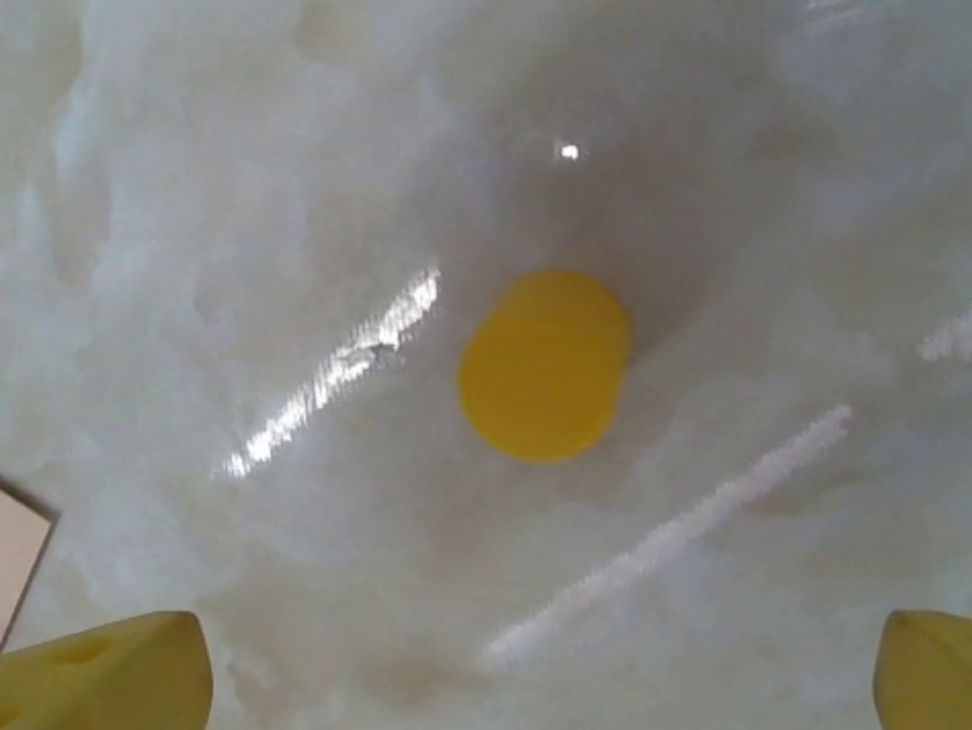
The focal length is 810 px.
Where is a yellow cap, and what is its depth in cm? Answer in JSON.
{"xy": [544, 359], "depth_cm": 12.1}
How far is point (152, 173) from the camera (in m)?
0.147
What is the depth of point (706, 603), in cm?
15.8
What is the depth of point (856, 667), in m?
0.157
